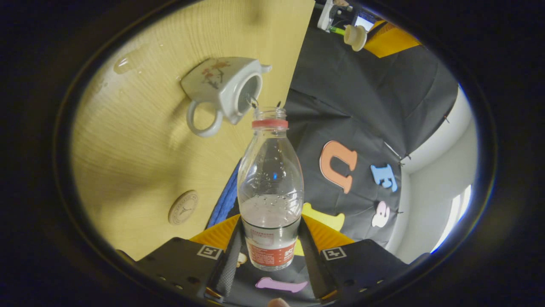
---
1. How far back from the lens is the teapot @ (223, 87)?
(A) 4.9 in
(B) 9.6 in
A
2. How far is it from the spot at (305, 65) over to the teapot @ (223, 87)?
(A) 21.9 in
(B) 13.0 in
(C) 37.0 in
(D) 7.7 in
C
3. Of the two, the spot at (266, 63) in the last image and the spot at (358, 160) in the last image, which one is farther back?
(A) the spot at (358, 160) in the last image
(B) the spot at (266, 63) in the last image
A
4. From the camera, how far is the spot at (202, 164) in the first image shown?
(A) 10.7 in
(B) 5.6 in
A
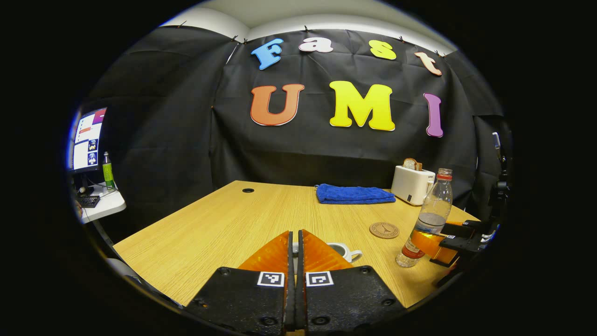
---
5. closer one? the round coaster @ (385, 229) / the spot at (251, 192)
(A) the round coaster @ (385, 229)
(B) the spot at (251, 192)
A
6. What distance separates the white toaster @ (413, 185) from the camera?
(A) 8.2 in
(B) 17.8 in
B
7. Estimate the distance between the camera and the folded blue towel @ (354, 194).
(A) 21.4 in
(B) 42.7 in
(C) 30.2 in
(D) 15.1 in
A
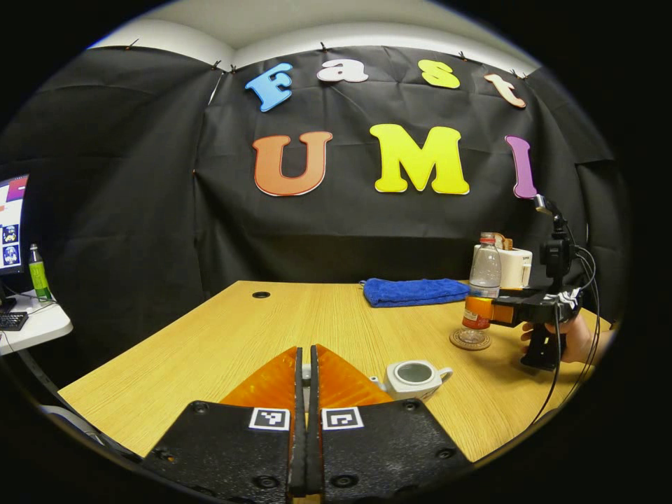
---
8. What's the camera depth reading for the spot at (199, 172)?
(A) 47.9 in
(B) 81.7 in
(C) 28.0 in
C
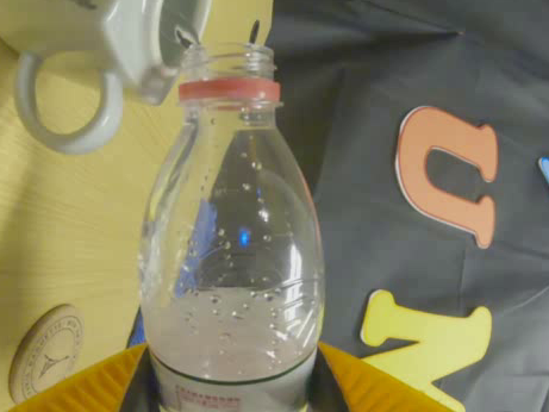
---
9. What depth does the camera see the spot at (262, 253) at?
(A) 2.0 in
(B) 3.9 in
B
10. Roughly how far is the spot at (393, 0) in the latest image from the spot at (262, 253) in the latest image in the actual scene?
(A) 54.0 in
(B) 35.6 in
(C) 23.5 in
B
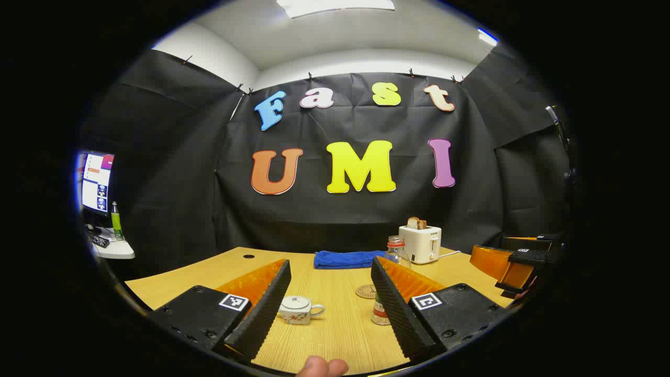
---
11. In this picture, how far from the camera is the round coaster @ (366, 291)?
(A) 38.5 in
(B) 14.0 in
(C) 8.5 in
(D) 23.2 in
B
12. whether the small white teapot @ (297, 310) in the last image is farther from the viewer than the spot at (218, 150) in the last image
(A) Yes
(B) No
B
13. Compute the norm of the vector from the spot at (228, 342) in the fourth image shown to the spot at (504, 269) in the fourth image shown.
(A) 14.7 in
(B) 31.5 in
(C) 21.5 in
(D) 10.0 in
B
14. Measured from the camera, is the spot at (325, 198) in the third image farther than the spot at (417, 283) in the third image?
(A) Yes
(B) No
A
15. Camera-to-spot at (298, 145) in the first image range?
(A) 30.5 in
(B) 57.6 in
A
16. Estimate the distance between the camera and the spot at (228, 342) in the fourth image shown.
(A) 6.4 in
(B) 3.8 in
B
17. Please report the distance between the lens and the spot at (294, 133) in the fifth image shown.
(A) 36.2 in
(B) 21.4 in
A
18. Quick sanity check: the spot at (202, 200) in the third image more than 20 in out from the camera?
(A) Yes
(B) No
A
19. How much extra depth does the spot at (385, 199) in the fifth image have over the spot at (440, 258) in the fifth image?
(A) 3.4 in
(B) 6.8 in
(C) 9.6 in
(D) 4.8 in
C
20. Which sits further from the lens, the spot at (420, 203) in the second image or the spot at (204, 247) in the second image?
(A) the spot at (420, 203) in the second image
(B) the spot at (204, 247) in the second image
A
